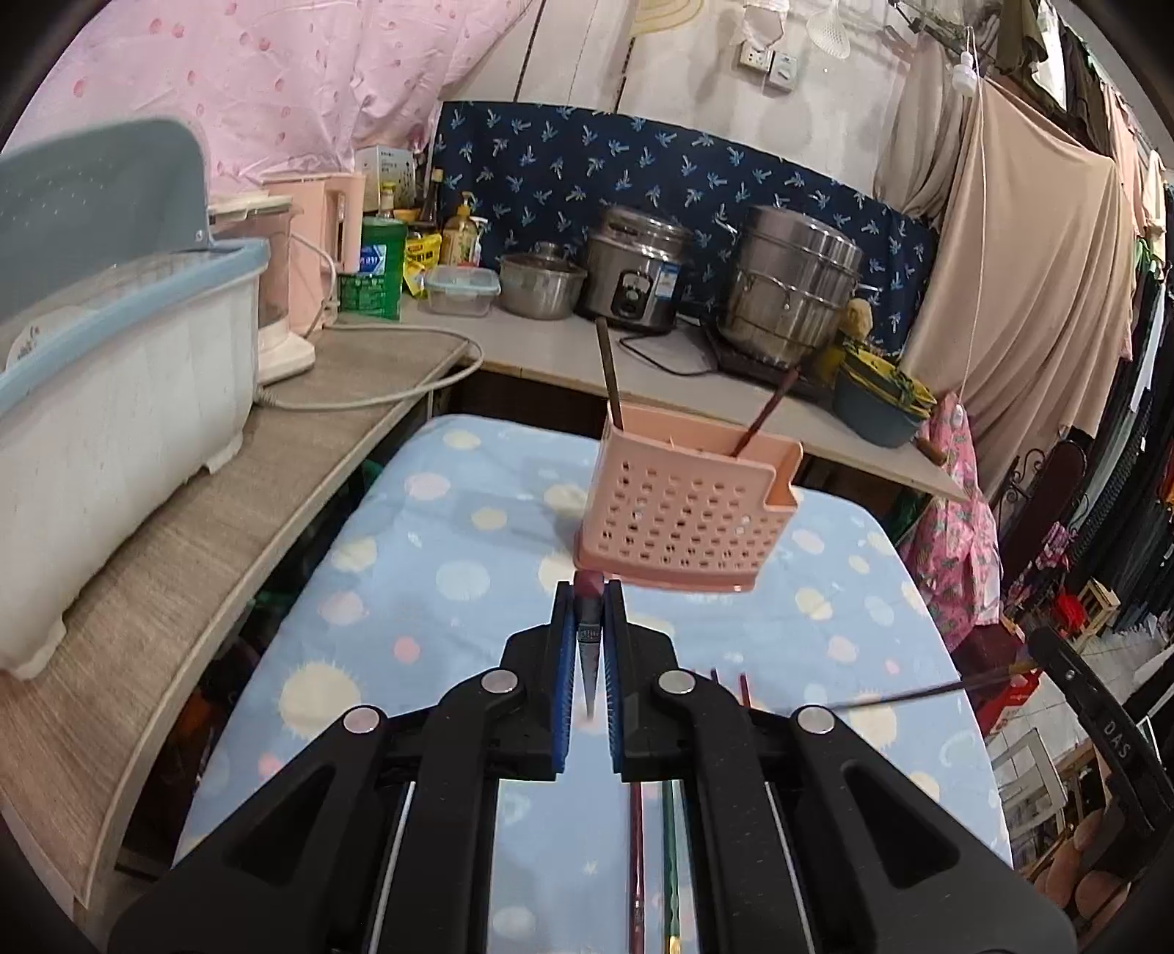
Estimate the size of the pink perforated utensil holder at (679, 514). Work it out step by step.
Actual span ≈ 16.1 cm
Edges: (670, 588), (712, 420)
Span in the image = √((712 - 670)² + (588 - 420)²) = 173 px
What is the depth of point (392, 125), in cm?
76.8
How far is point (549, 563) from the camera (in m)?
0.41
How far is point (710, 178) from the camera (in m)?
0.96
